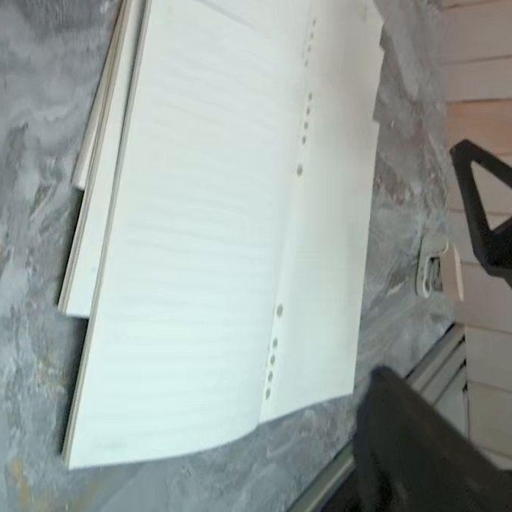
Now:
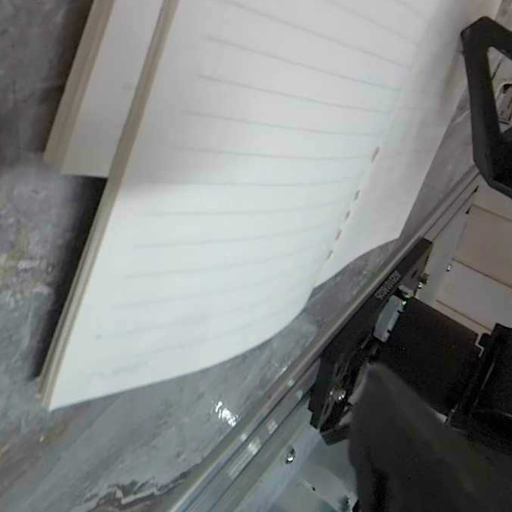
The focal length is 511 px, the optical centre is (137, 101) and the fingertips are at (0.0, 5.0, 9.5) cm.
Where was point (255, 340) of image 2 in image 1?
[218, 440]
